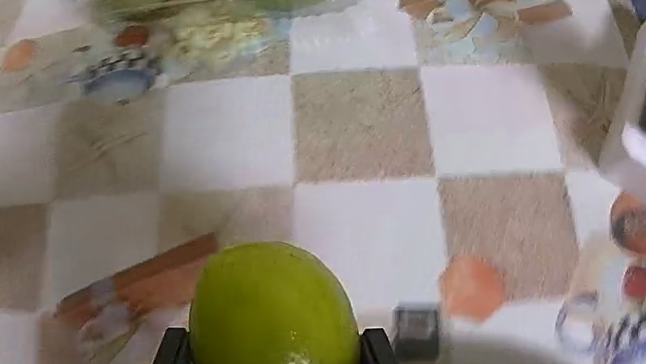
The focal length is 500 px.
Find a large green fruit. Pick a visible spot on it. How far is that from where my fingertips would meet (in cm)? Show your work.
Where the fingertips would meet: pixel (274, 352), depth ≈ 12.9 cm
Large green fruit: pixel (273, 348), depth ≈ 10.1 cm
Ahead = object depth - fingertip depth = 10.1 - 12.9 = -2.8 cm
Right of the fingertips ≈ -0.1 cm
Down from the fingertips ≈ -0.9 cm
Straight-line distance = sqrt(ahead^2 + right^2 + down^2) = sqrt((-2.8)^2 + (-0.1)^2 + (-0.9)^2) = 2.9 cm
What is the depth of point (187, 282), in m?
0.228
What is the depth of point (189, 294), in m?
0.226
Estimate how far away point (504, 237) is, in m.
0.208
